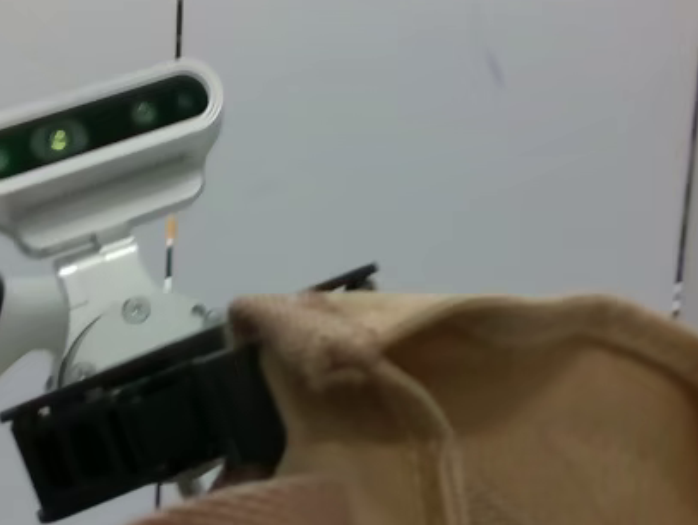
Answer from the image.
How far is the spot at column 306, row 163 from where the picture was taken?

0.80 m.

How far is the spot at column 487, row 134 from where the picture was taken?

0.83 m.

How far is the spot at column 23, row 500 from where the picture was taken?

0.76 m.

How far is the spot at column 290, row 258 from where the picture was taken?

0.80 m.

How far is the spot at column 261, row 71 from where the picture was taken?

0.78 m.

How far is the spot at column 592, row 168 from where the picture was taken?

0.86 m.

